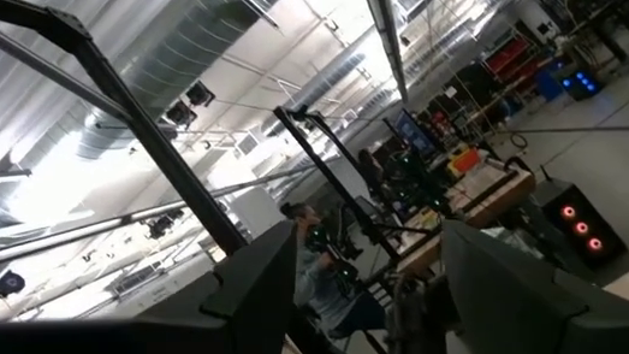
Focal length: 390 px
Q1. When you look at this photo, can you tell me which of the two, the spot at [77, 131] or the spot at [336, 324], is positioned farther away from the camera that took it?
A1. the spot at [77, 131]

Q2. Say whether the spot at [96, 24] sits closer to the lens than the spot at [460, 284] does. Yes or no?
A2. no

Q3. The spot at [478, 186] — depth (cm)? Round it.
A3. roughly 203cm

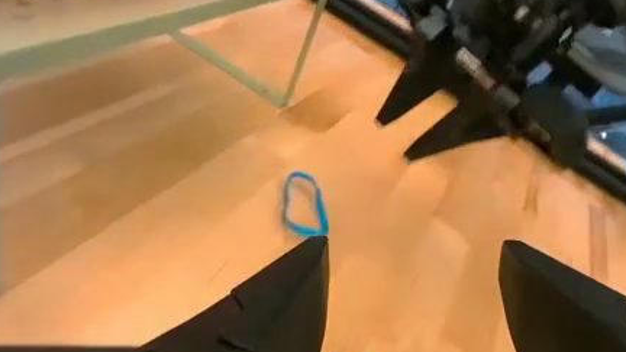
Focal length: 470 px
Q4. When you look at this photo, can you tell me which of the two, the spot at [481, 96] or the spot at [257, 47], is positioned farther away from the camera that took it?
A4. the spot at [257, 47]

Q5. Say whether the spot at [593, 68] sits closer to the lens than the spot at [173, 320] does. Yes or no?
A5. no

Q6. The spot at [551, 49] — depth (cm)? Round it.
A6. roughly 29cm

